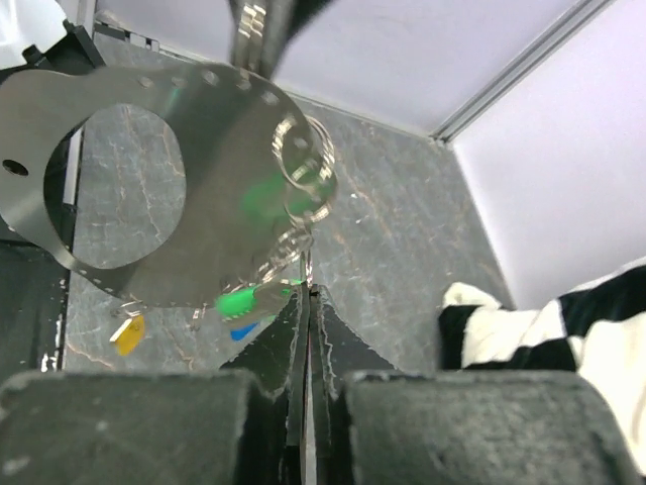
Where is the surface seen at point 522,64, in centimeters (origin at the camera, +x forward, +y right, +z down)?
(83.9, 38.2, -34.1)

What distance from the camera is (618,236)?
0.69m

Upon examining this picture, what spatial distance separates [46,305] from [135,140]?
223 mm

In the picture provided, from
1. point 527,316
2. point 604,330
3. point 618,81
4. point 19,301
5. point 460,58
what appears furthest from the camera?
point 460,58

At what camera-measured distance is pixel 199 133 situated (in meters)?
0.14

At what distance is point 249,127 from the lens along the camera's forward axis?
134 mm

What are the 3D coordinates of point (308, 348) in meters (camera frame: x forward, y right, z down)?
(0.096, -0.003, 0.023)

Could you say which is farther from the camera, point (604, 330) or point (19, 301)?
point (604, 330)

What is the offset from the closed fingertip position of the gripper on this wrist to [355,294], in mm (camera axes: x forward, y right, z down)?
(438, 48, 53)

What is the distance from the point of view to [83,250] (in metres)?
0.42

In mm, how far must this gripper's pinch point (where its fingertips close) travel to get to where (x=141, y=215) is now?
377

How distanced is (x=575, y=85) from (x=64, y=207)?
0.82 m

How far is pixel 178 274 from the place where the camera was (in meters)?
0.20

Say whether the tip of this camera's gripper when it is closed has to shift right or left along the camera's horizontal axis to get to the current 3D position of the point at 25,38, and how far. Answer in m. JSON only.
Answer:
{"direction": "left", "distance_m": 0.210}

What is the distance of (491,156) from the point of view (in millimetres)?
898

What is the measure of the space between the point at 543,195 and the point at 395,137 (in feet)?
0.95

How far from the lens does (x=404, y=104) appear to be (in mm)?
900

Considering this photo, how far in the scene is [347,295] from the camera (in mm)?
579

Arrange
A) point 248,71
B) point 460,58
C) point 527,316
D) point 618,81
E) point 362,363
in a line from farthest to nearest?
point 460,58 > point 618,81 > point 527,316 > point 248,71 > point 362,363

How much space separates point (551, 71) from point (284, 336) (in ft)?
2.96

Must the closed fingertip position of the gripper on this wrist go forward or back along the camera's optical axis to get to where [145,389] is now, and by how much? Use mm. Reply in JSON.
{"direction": "back", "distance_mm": 117}

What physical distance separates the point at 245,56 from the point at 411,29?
2.353ft

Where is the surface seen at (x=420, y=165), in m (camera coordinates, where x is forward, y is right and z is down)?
(0.840, 0.186, -0.148)

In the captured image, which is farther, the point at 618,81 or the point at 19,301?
the point at 618,81

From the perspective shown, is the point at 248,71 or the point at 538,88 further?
the point at 538,88

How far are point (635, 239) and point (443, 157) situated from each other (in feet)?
1.22

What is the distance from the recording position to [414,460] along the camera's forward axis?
1.17 inches
